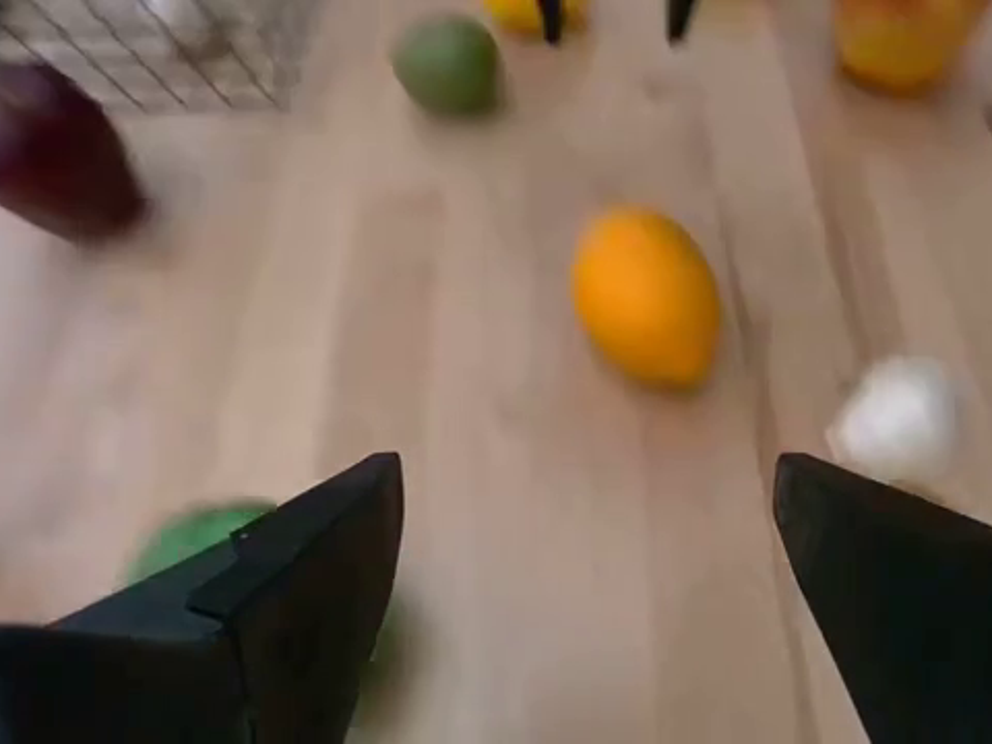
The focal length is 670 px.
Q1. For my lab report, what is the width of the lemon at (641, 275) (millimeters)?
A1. ~57 millimeters

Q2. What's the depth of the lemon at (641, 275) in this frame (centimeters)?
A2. ~25.8 centimeters

